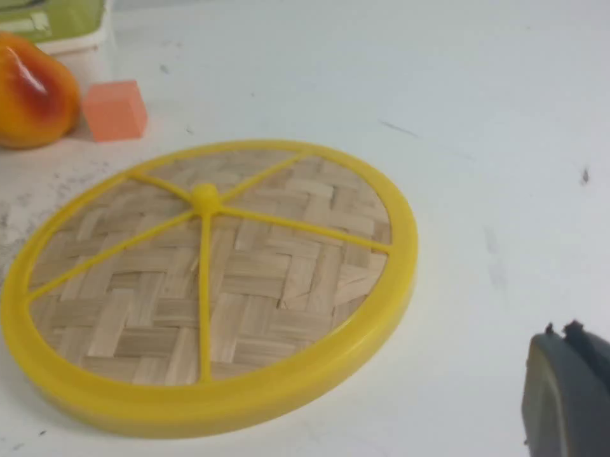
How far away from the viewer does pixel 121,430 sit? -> It's 10 in away.
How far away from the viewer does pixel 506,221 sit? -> It's 13 in away.
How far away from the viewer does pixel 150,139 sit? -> It's 18 in away.
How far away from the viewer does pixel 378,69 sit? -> It's 20 in away.
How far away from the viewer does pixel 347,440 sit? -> It's 10 in away.
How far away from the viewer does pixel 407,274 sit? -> It's 11 in away.
